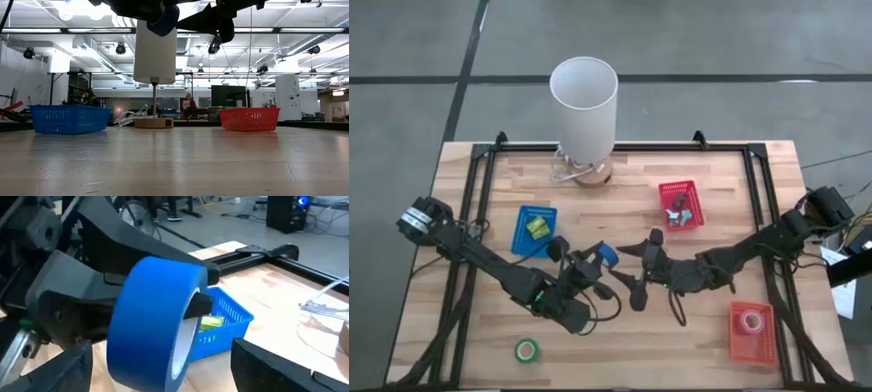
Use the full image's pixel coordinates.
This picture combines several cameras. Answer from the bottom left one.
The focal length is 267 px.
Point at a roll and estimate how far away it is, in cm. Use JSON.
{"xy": [156, 327], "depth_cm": 9.4}
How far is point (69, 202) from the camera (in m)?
0.164
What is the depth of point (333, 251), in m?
2.496
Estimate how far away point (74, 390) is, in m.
0.084
